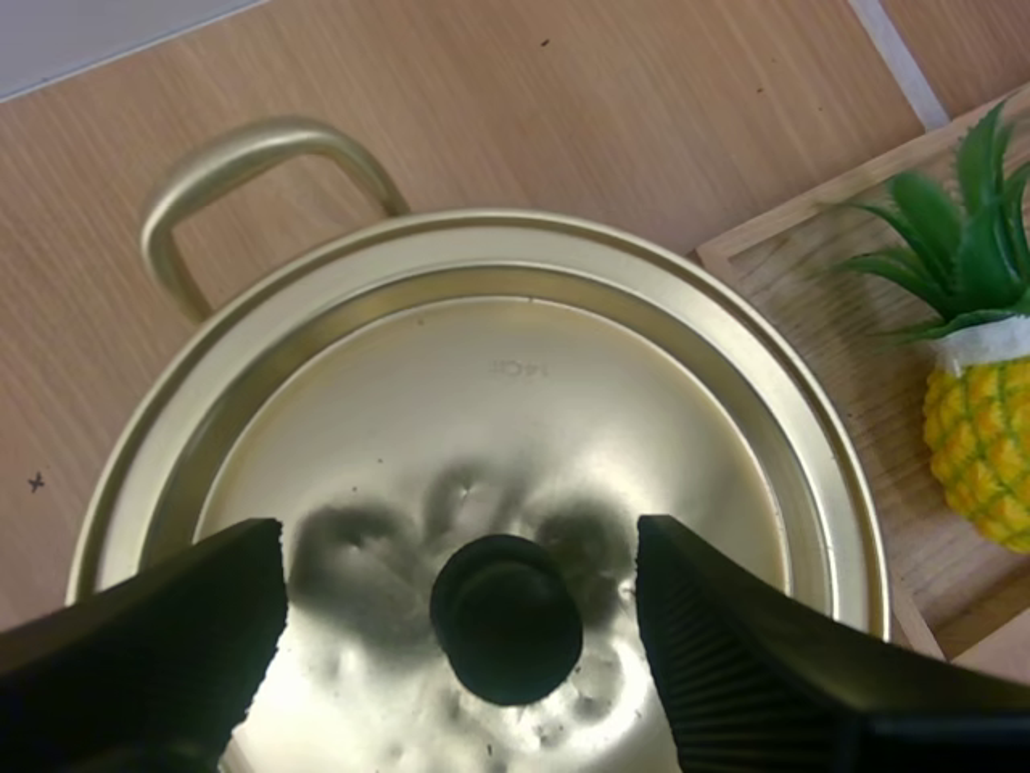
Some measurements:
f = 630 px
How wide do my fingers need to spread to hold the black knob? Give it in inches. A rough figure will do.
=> 1 inch
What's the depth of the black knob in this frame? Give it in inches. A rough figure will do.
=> 4 inches
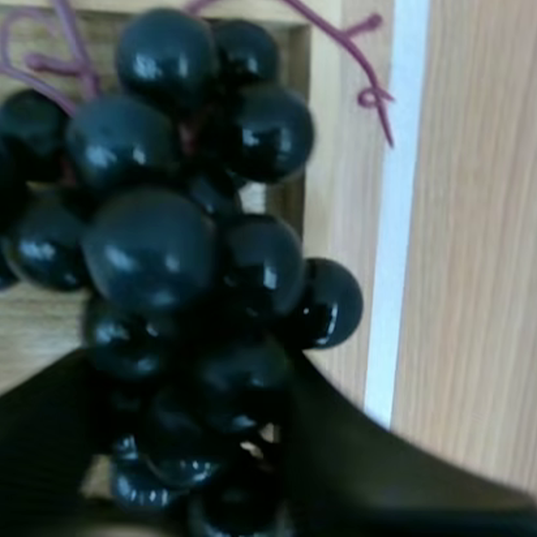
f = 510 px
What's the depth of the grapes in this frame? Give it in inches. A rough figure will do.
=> 3 inches
